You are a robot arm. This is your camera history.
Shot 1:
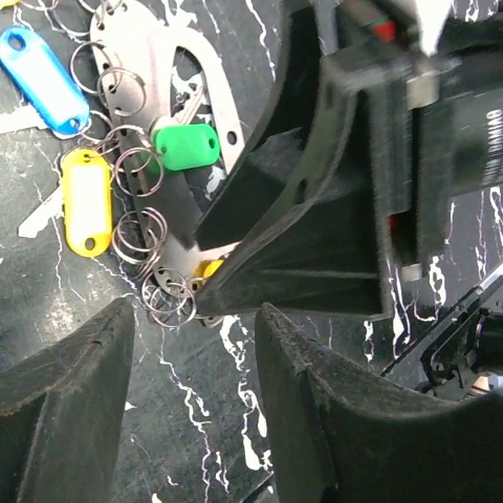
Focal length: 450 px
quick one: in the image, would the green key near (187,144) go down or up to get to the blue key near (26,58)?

up

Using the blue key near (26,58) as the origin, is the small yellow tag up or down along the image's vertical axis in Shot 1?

down

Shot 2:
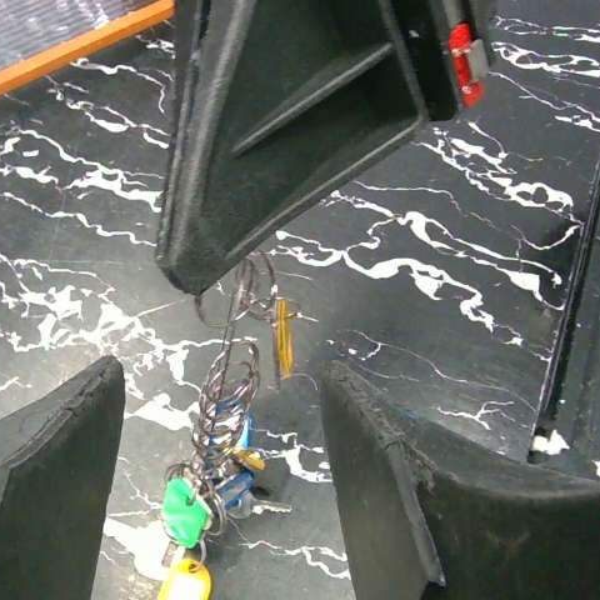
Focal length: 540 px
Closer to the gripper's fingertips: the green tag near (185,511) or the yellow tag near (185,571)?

the green tag

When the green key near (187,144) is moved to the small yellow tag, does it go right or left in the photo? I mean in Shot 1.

left

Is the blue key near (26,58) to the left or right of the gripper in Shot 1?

left

